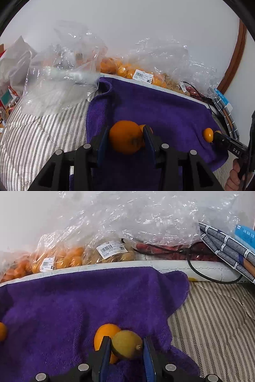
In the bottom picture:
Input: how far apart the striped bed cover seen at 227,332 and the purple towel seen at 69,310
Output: 22.7 centimeters
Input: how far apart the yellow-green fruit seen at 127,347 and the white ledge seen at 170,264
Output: 16.2 centimeters
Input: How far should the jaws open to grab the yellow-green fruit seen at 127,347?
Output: 2.3 centimeters
